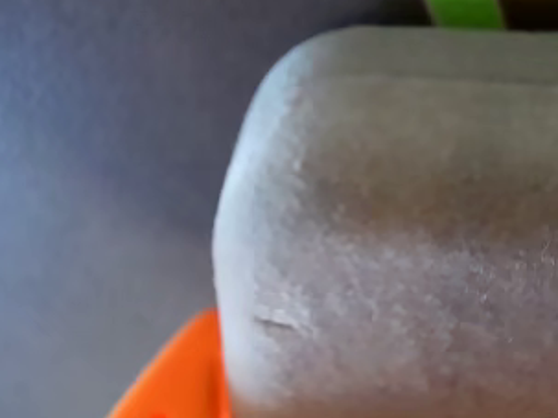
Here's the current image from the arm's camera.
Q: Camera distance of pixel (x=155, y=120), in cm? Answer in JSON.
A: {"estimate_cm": 12.8}
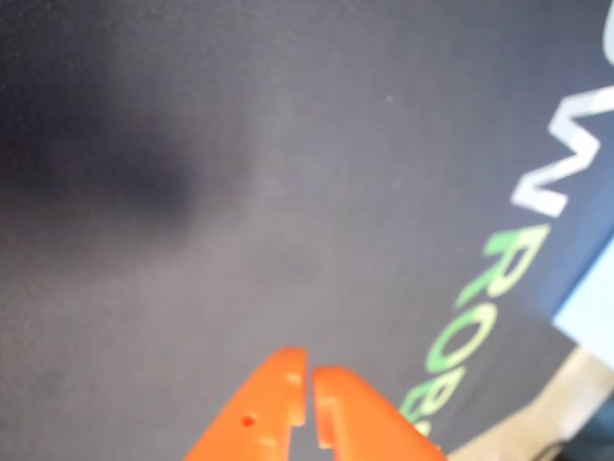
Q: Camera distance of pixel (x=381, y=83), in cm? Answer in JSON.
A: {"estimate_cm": 16.7}
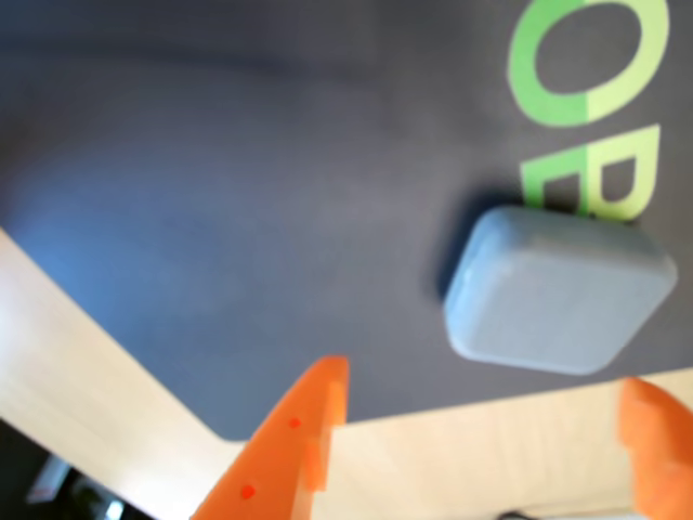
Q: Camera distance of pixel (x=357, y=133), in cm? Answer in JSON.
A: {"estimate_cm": 9.5}
